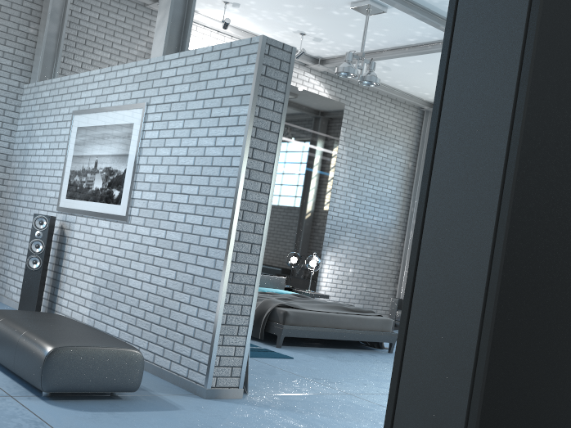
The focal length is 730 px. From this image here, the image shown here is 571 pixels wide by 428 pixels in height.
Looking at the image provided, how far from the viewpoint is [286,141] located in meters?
10.8

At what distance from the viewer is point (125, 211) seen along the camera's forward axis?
605cm

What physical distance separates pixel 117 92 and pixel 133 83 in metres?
0.29

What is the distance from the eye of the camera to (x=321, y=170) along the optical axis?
37.2 ft

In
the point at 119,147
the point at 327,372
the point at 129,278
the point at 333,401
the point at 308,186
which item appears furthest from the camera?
the point at 308,186

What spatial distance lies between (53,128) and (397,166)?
6.76 meters

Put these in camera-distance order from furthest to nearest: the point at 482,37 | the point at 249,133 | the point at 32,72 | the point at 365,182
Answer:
1. the point at 365,182
2. the point at 32,72
3. the point at 249,133
4. the point at 482,37

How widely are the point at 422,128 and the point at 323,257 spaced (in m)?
3.08

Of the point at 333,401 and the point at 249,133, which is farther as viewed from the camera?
the point at 333,401

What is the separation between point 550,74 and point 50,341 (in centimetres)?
412

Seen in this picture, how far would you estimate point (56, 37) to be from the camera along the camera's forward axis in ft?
27.5

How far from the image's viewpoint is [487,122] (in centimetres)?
48

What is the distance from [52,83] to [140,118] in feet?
7.09

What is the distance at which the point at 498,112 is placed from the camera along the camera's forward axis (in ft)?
1.55

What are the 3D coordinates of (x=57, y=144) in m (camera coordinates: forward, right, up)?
(7.39, -2.34, 0.72)

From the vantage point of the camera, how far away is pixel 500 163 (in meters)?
0.47

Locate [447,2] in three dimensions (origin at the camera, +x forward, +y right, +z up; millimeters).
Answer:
(7994, 1755, 2294)

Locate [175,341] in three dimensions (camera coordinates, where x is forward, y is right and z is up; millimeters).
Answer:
(5225, -800, -928)

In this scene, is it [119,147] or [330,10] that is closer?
[119,147]

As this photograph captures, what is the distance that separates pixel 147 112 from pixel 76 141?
4.32 feet

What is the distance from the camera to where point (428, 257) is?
0.50 m

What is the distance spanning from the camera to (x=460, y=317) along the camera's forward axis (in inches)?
18.5

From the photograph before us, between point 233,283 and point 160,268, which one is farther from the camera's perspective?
point 160,268
